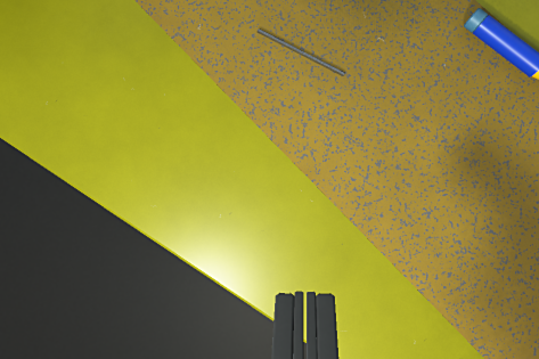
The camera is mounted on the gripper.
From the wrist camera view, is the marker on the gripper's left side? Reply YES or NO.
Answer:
NO
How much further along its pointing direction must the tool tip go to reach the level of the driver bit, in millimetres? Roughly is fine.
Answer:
roughly 254 mm
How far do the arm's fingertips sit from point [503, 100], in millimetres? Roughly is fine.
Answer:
roughly 285 mm
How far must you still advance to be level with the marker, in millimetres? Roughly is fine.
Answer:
roughly 243 mm
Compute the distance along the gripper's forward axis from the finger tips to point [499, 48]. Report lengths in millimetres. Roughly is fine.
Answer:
roughly 248 mm
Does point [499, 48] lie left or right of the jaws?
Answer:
right
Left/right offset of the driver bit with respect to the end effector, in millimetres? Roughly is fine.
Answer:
3 mm to the left
